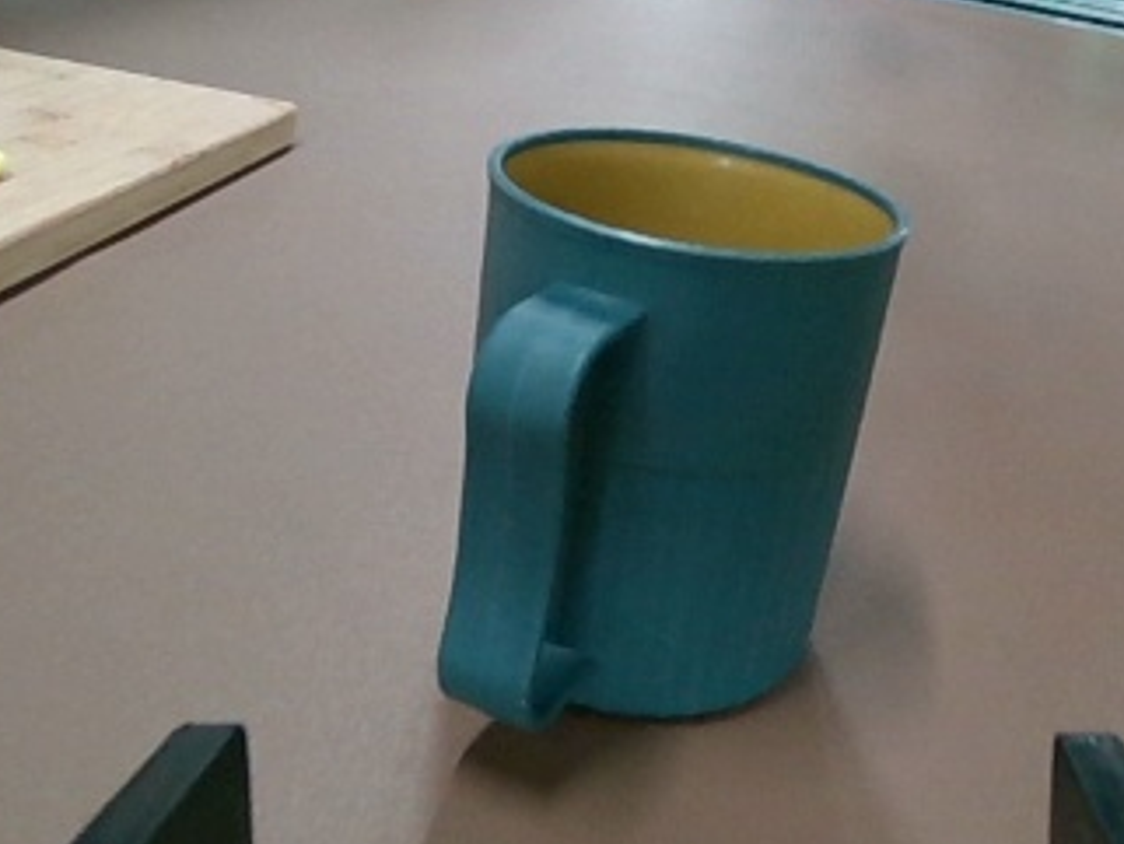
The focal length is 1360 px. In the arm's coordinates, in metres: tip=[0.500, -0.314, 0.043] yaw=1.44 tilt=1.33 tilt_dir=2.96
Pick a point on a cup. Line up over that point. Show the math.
Cup: pixel (681, 281)
Going straight down, the gripper lands: below the picture
Error right in the picture ≈ -0.004 m
Error up in the picture ≈ 0.077 m
Picture right, in the arm's axes = (cos(yaw), sin(yaw)) = (cos(1.44), sin(1.44)) = (0.130, 0.991)
Picture up, in the arm's axes = (-sin(yaw), cos(yaw)) = (-0.991, 0.130)
Move = error right × picture right + error up × picture up = -0.004 × (0.130, 0.991) + 0.077 × (-0.991, 0.130) = (-0.077, 0.006) m
Goal = tip + move = (0.500, -0.314) + (-0.077, 0.006) = (0.423, -0.308) m
Length of the move = √((-0.077)² + 0.006²) = 0.077 m
Lined up before the move (within 0.02 m)? 0.077 ≥ 0.02, so no
